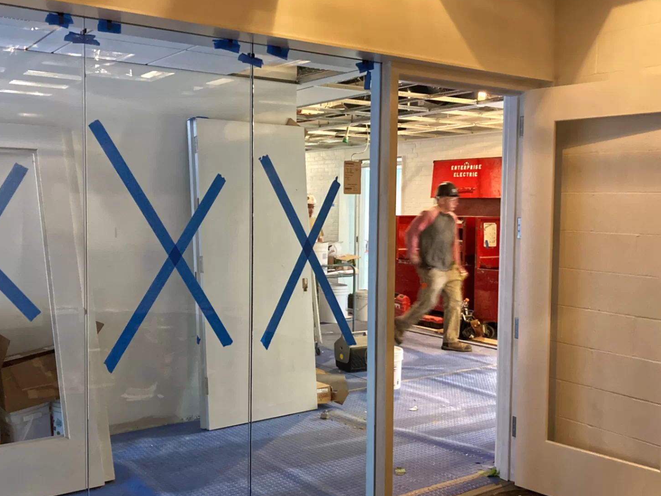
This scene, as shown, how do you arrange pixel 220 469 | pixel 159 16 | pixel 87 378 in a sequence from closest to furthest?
pixel 159 16, pixel 87 378, pixel 220 469

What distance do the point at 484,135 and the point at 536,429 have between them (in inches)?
245

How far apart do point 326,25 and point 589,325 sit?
212 centimetres

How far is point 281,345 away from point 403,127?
532cm

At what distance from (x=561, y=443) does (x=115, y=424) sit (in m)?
2.43

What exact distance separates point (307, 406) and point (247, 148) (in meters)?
1.69

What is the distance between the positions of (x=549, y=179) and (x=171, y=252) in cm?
205

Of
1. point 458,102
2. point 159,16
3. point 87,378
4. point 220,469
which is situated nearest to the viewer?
point 159,16

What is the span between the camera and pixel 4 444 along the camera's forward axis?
286 centimetres

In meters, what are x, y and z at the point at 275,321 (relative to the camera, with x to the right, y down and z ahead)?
(-0.32, 0.42, 3.74)

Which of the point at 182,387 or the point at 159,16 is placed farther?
the point at 182,387

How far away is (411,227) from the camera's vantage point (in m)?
5.06

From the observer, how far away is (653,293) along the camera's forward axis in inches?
132

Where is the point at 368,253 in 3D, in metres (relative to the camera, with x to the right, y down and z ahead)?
(0.19, 0.03, 3.32)

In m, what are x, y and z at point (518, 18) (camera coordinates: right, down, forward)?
(1.00, -1.22, 3.55)

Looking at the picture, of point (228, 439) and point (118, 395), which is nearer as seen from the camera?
point (118, 395)

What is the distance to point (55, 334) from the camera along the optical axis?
3027mm

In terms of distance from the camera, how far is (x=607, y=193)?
3518mm

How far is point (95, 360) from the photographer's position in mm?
2929

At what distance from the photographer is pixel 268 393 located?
3.91 meters

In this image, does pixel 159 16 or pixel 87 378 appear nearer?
pixel 159 16

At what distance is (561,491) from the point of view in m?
3.58

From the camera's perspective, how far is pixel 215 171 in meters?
3.58
